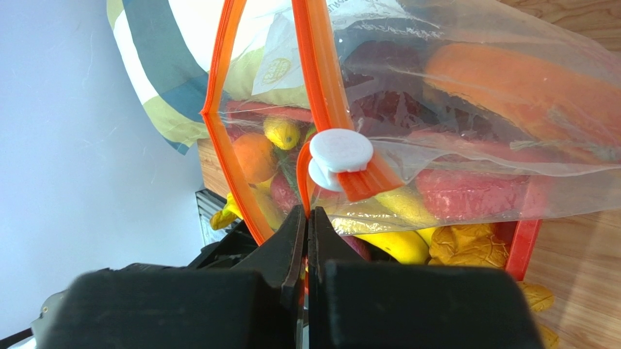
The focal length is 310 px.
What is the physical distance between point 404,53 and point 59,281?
910 mm

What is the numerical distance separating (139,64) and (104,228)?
476 millimetres

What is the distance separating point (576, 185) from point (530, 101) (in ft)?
0.231

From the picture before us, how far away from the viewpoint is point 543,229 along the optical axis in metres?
0.299

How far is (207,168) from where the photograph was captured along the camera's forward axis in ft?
2.737

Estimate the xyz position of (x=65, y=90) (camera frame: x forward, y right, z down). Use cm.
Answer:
(66.6, -51.9, -17.8)

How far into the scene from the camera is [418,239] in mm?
334

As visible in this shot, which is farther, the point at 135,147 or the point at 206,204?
the point at 206,204

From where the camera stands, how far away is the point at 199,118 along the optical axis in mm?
555

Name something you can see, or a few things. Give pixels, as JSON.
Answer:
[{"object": "zipper", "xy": [320, 87]}]

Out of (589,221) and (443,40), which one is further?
(589,221)

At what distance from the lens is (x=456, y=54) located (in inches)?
8.91

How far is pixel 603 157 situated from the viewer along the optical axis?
0.731 ft

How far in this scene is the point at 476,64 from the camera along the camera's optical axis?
0.224 metres

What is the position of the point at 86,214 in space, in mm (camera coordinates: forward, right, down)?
(748, -531, 98)

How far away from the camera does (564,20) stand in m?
0.248

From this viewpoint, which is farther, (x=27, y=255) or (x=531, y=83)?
(x=27, y=255)

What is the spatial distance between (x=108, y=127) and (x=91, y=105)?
0.190 feet
